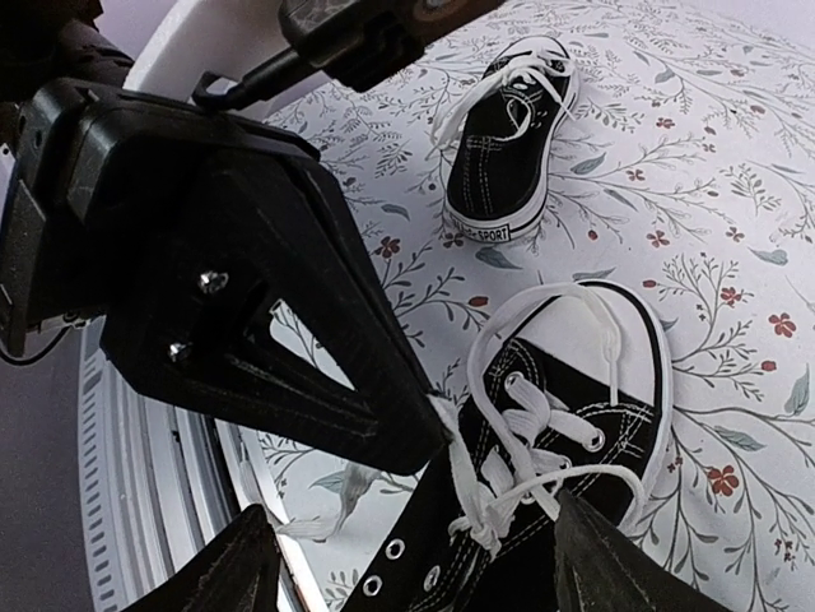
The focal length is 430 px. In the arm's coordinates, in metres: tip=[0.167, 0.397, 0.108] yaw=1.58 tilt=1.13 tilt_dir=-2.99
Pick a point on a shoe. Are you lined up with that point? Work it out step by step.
Shoe: pixel (525, 96)
Where the gripper would land if lowered vertically: (455, 543)
Gap right in the image ≈ 0.072 m
Gap up in the image ≈ 0.250 m
Image right, in the arm's axes = (cos(yaw), sin(yaw)) = (cos(1.58), sin(1.58)) = (-0.009, 1.000)
Image up, in the arm's axes = (-sin(yaw), cos(yaw)) = (-1.000, -0.009)
Move = gap right · image right + gap up · image up = 0.072 · (-0.009, 1.000) + 0.250 · (-1.000, -0.009) = (-0.251, 0.070) m
New position = tip + move = (0.167, 0.397) + (-0.251, 0.070) = (-0.084, 0.467) m
Distance to move = √((-0.251)² + 0.070²) = 0.261 m
Lined up (within 0.02 m)? 0.261 ≥ 0.02, so no
